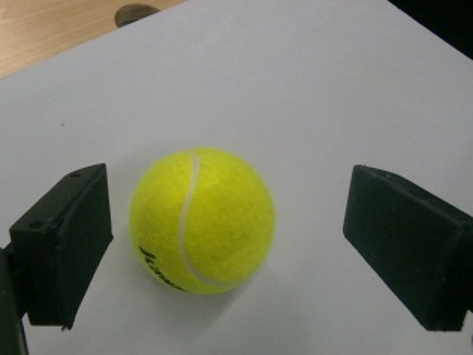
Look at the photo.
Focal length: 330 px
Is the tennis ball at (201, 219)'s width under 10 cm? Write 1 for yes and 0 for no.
1
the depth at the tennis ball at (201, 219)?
12.2 cm
